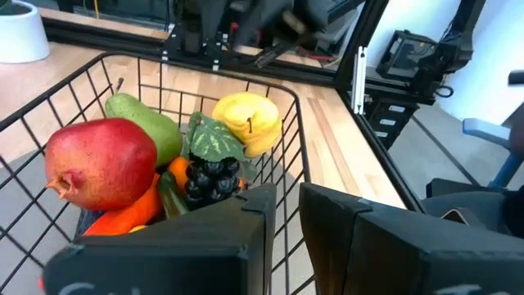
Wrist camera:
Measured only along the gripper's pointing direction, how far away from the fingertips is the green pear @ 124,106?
6.5 inches
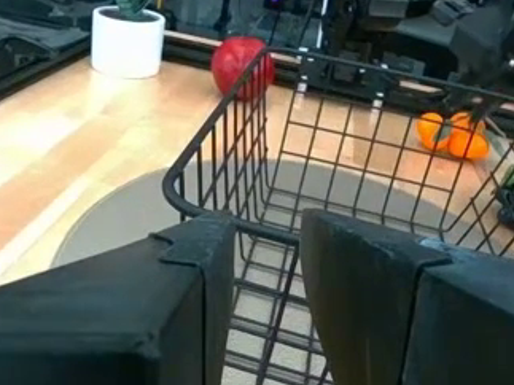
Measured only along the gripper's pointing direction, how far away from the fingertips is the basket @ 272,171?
14.3 inches
